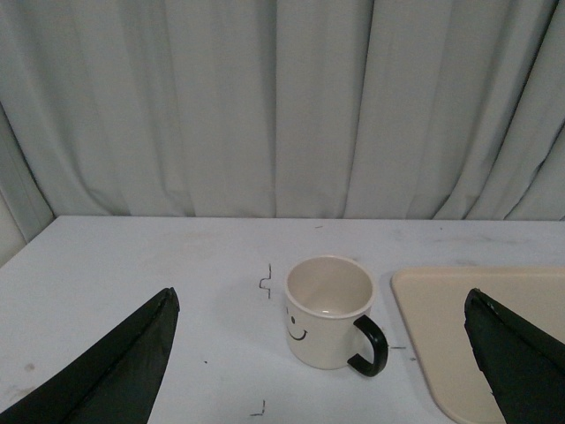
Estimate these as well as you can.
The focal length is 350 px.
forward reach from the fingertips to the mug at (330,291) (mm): 239
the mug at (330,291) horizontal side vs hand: right
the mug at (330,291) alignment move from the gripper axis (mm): 48 right, 213 down
